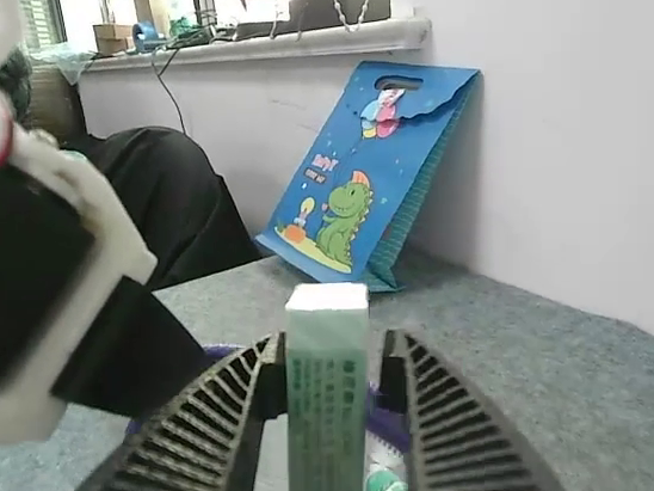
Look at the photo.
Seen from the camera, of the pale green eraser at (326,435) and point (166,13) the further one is point (166,13).
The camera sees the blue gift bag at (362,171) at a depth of 59 cm.
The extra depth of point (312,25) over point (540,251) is 25 cm.
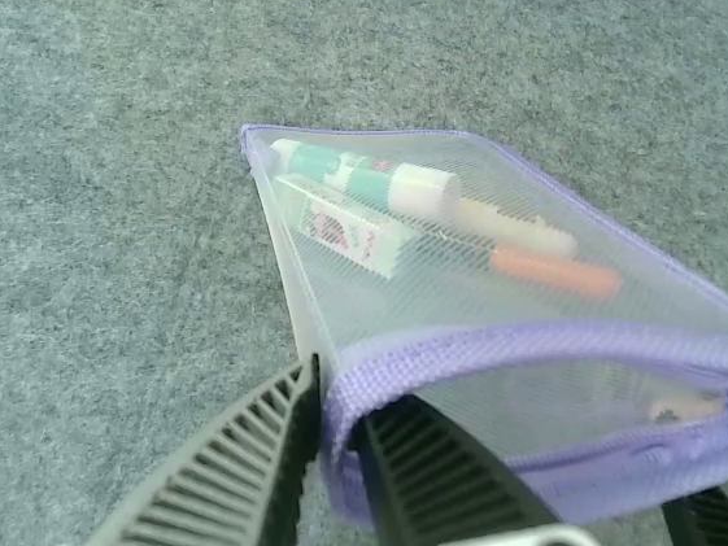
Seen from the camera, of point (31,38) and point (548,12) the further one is point (548,12).
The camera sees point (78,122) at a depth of 28 cm.
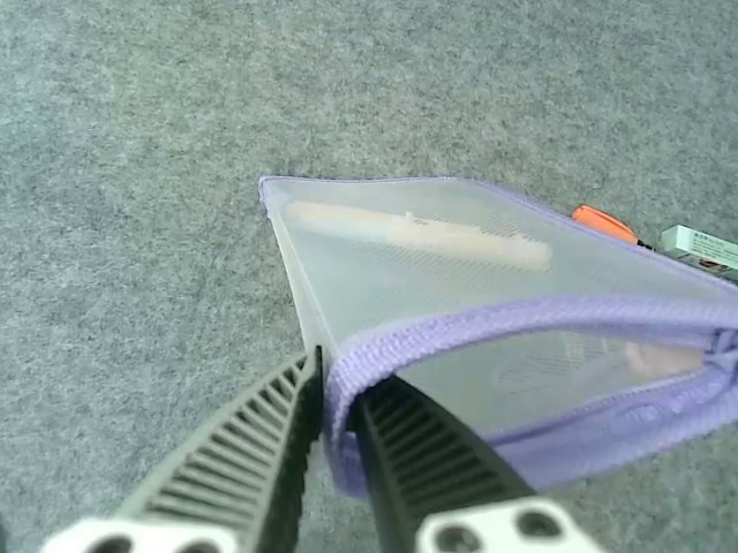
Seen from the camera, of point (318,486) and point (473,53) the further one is point (473,53).
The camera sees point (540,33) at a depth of 37 cm.
